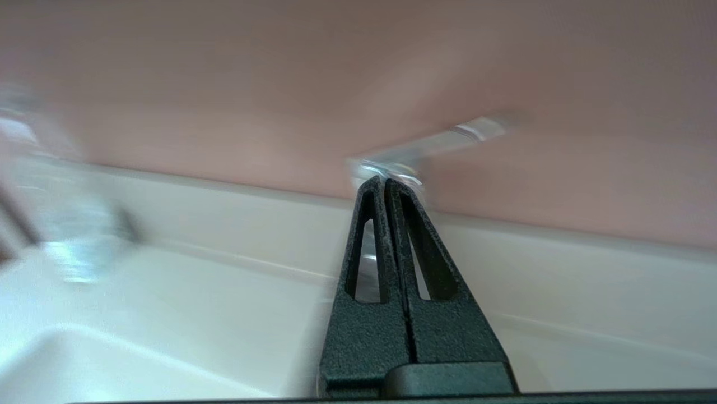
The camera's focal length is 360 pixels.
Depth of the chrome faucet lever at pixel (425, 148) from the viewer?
approx. 24.7 cm
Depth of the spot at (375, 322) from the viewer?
approx. 7.6 cm
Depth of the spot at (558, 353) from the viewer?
approx. 23.9 cm
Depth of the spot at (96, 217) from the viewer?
approx. 35.7 cm
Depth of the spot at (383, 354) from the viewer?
approx. 7.0 cm
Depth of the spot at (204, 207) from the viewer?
approx. 33.9 cm
